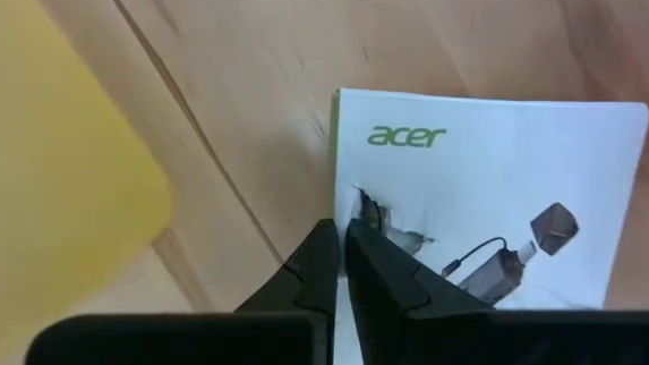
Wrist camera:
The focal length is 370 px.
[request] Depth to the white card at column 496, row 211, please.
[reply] ~0.115 metres
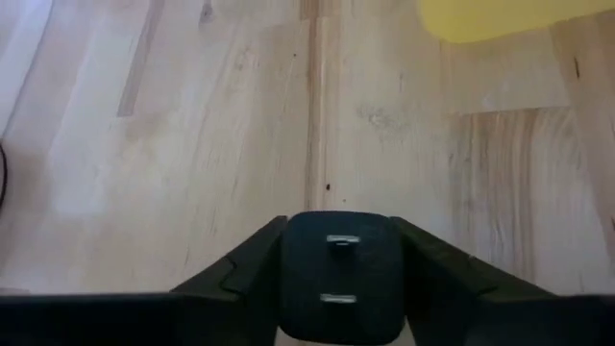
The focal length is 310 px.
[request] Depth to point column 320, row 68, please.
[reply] ~0.151 metres
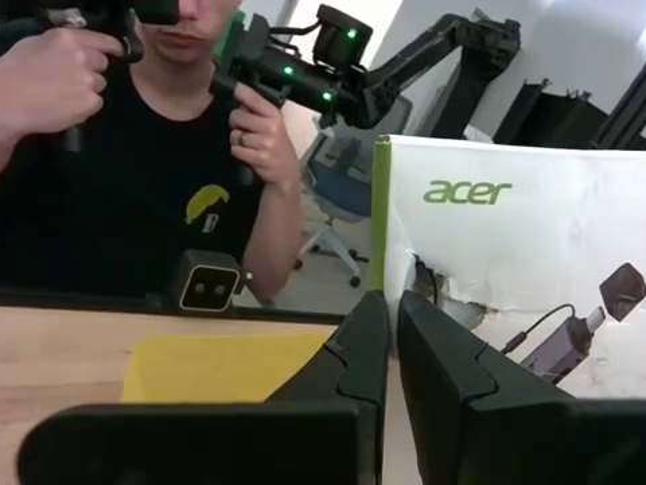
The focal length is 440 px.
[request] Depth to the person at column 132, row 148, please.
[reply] ~0.490 metres
